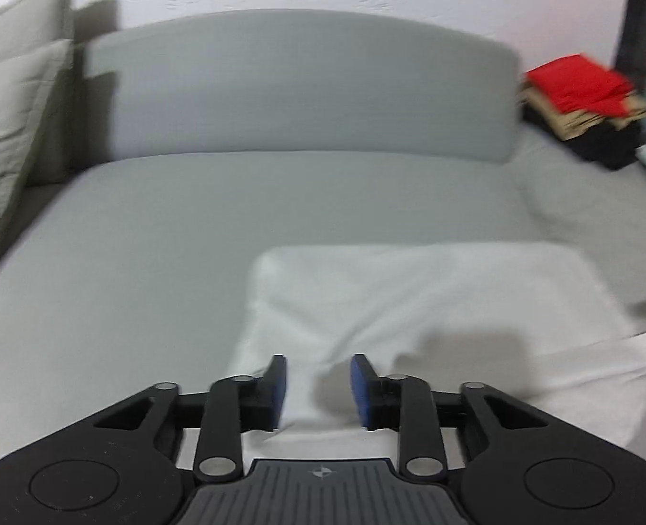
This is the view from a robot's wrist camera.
> Work out how far pixel (392, 198) is from the camera's viewpoint. A rough figure will do.
Estimated at 48 centimeters.
> How distant is pixel (392, 198) from pixel (277, 66)? A rough figure will do.
Roughly 33 centimeters.
> Let me know the depth of pixel (472, 153). A rough figure will do.
62 centimeters from the camera.
> Tell me whether pixel (76, 160) is closer to the camera than pixel (606, 397). Reply YES or NO.
NO
> Depth reading at pixel (387, 16)? A rough figure will do.
55 centimeters, roughly.
> Give me the difference in range between pixel (277, 66) and pixel (327, 232), the first being farther. A rough figure will do.
It's 15 centimeters deeper.
